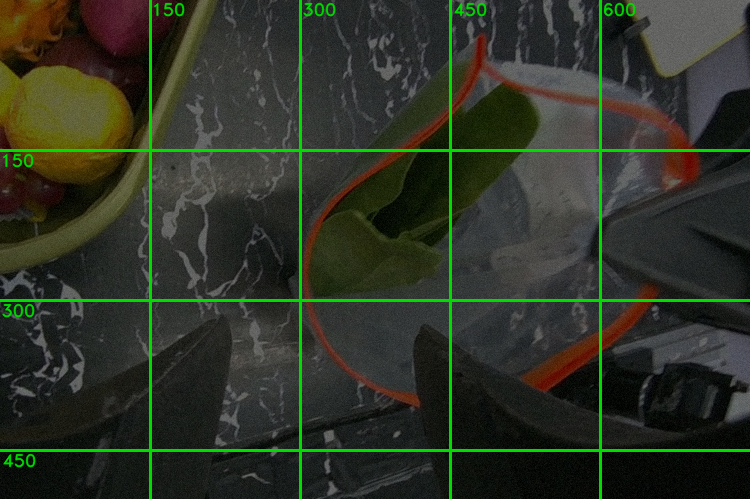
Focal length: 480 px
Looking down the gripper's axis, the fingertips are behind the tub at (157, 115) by 101 mm.
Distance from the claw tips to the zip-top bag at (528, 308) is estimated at 87 mm.
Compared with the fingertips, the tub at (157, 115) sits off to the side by 72 mm left.
